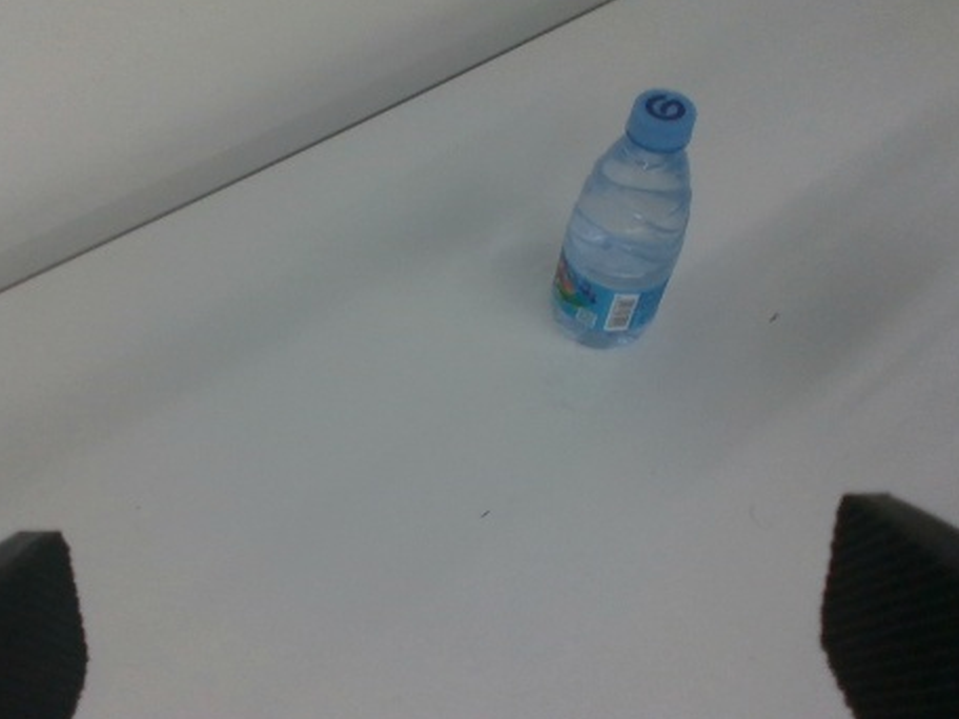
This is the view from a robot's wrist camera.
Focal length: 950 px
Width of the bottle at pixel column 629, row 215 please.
approximately 5.8 cm
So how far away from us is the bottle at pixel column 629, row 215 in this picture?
approximately 49.6 cm
